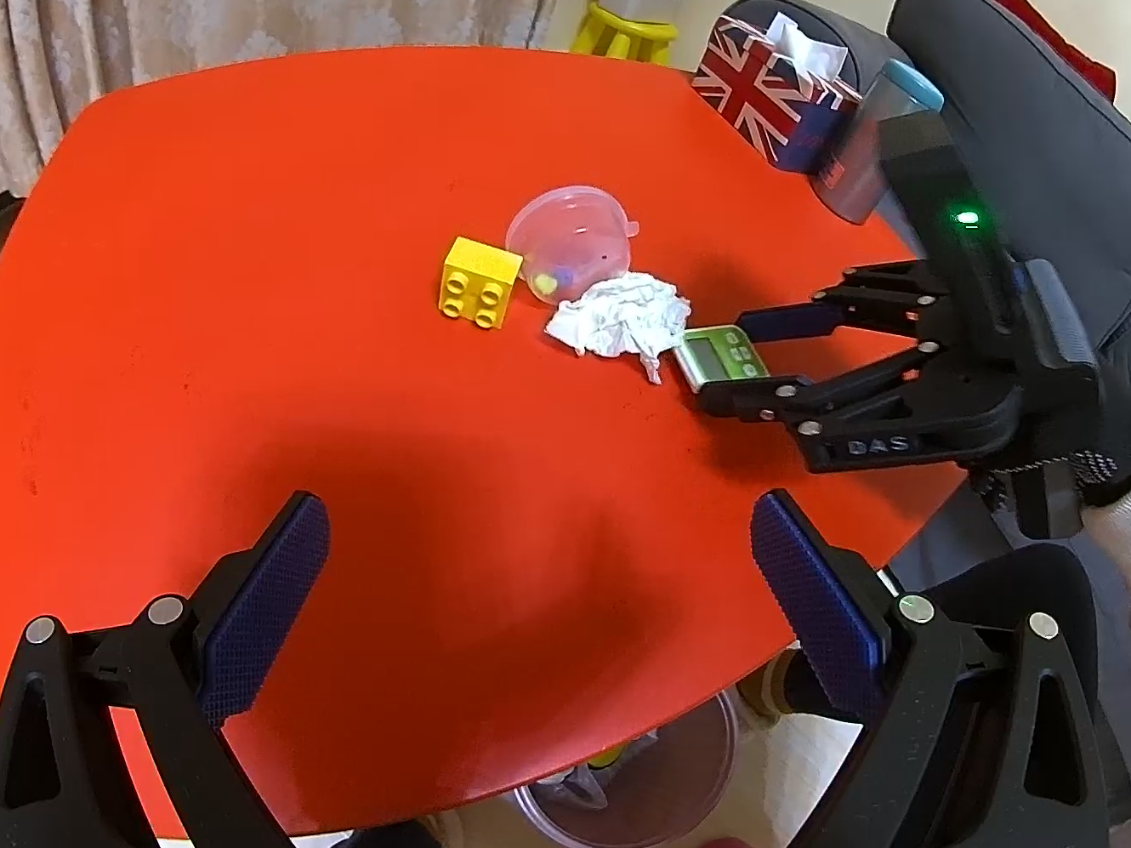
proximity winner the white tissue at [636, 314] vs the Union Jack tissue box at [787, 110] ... the white tissue
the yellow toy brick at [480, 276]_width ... 3.1 cm
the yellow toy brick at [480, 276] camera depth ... 22.1 cm
